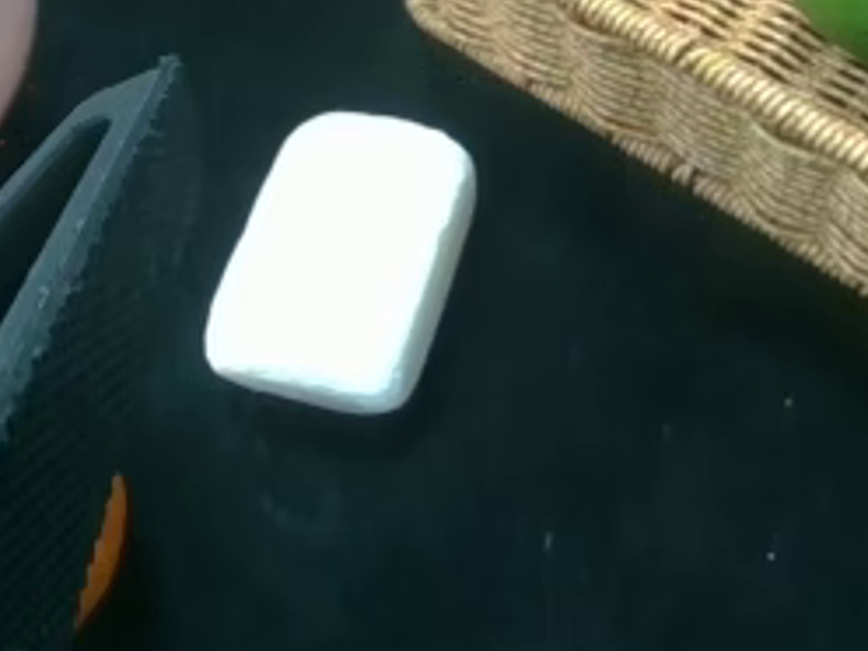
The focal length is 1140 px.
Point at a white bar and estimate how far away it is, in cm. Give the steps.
Pixel: (344, 253)
Opposite edges: (297, 400), (388, 117)
Size in the image = sqrt((388 - 297)**2 + (400 - 117)**2) = 297 px
Physical size ~ 8.7 cm
Distance from the camera = focal length * physical size / size in the image = 1140 * 8.7 / 297 = 33.4 cm
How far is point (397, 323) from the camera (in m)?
0.309
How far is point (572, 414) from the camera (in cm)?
31.0
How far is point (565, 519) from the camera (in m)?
0.295
